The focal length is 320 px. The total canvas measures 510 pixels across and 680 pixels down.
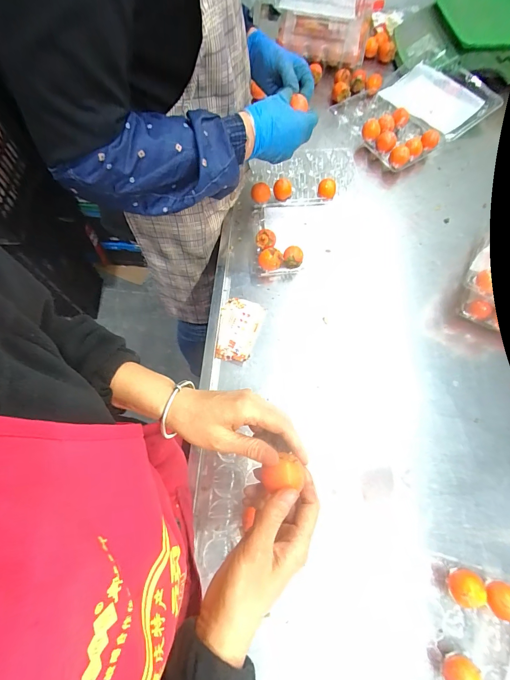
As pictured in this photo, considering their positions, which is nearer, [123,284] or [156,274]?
[156,274]

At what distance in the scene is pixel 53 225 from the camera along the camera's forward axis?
133.4cm

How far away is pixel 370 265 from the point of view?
2.125 ft

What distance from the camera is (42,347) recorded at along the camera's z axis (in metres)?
0.222

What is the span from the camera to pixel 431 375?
0.556m

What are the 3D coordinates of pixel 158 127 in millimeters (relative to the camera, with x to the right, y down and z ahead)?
(-120, -265, 404)

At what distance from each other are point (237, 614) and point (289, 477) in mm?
113

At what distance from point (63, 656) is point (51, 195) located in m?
1.417

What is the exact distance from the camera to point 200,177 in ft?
1.410

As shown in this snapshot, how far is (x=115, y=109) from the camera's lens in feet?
1.140

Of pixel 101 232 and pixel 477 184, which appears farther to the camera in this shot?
pixel 101 232

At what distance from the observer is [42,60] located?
0.295m

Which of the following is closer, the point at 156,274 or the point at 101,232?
the point at 156,274

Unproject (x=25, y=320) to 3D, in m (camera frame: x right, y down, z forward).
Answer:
(-0.151, -0.013, 0.211)

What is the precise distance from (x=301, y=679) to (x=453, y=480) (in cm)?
34.1

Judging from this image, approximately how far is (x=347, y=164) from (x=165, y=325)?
3.440ft

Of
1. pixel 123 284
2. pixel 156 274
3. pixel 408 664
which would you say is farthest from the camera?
pixel 123 284

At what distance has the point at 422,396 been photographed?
0.542 meters

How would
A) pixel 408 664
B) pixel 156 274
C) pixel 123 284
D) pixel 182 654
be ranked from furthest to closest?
pixel 123 284
pixel 156 274
pixel 408 664
pixel 182 654

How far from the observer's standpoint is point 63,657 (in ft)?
0.459

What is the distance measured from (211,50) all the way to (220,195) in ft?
0.546

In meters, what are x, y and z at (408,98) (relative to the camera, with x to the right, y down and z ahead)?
(0.376, -0.588, 0.789)

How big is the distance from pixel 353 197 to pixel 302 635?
777 mm
